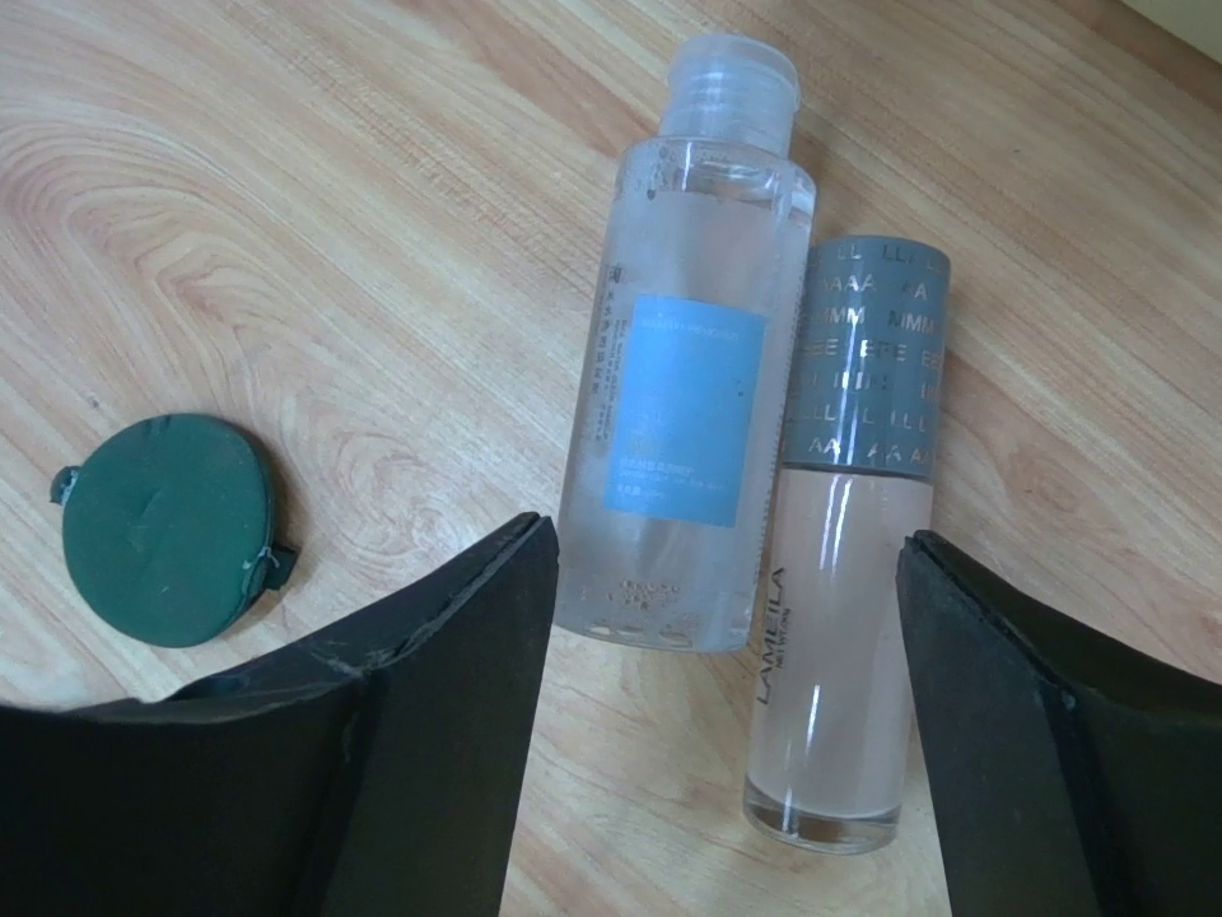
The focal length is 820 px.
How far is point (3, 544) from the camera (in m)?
0.192
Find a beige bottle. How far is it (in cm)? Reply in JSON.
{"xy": [862, 403], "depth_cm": 15.5}
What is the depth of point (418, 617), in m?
0.100
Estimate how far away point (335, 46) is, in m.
0.196
